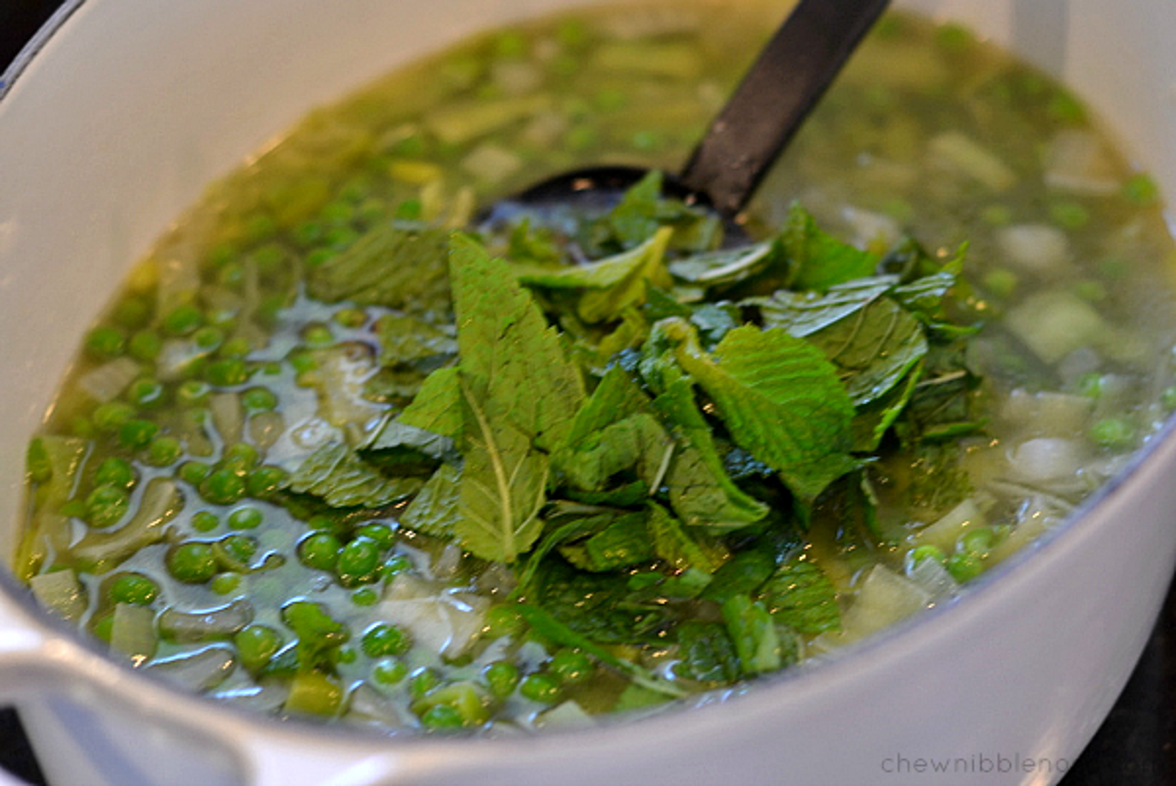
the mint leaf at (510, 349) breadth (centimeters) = 3.3
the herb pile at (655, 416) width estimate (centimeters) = 13.6
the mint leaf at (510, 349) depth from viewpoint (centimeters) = 35.1
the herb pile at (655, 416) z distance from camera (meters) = 0.347
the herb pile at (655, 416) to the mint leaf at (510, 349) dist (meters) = 0.032
